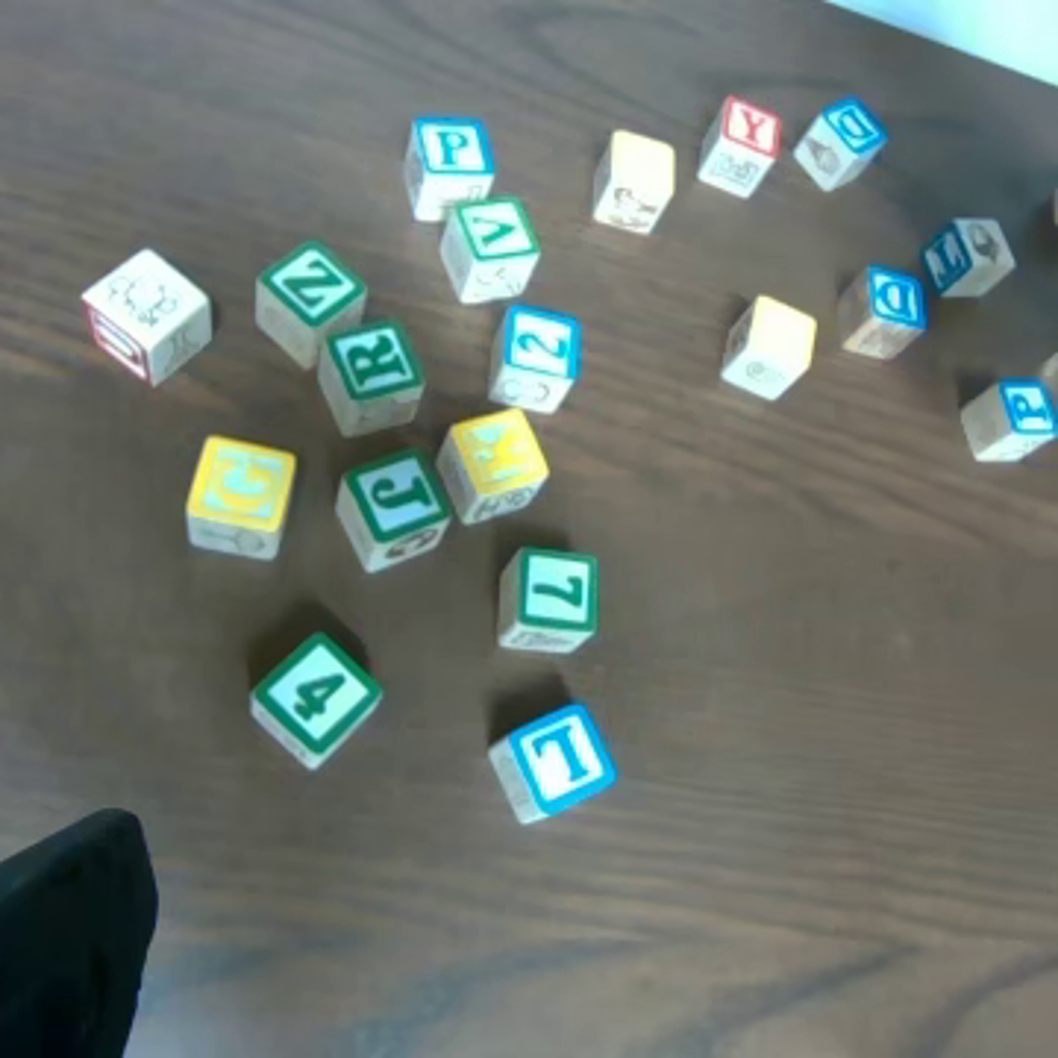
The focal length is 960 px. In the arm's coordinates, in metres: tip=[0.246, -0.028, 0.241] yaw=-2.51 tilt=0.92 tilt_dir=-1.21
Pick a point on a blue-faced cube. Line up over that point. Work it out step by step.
Blue-faced cube: at (536, 339)
Going straight down, the gripper lands at: (337, 924)
Error right in the image ≈ 0.048 m
Error up in the image ≈ 0.218 m
Image right, in the arm's axes = (cos(yaw), sin(yaw)) = (cos(-2.51), sin(-2.51)) = (-0.807, -0.590)
Image up, in the arm's axes = (-sin(yaw), cos(yaw)) = (0.590, -0.807)
Move = error right × image right + error up × image up = 0.048 × (-0.807, -0.590) + 0.218 × (0.590, -0.807) = (0.090, -0.204) m
New position = tip + move = (0.246, -0.028) + (0.090, -0.204) = (0.336, -0.232) m
Distance to move = √(0.090² + (-0.204)²) = 0.223 m
Lined up before moving (within 0.02 m)? 0.223 ≥ 0.02, so no
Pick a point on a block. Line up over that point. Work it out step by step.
Block: at (145, 307)
Going straight down, the gripper lands at: (337, 924)
Error right in the image ≈ -0.093 m
Error up in the image ≈ 0.198 m
Image right, in the arm's axes = (cos(yaw), sin(yaw)) = (cos(-2.51), sin(-2.51)) = (-0.807, -0.590)
Image up, in the arm's axes = (-sin(yaw), cos(yaw)) = (0.590, -0.807)
Move = error right × image right + error up × image up = -0.093 × (-0.807, -0.590) + 0.198 × (0.590, -0.807) = (0.192, -0.105) m
New position = tip + move = (0.246, -0.028) + (0.192, -0.105) = (0.438, -0.133) m
Distance to move = √(0.192² + (-0.105)²) = 0.219 m
Lined up before moving (within 0.02 m)? 0.219 ≥ 0.02, so no
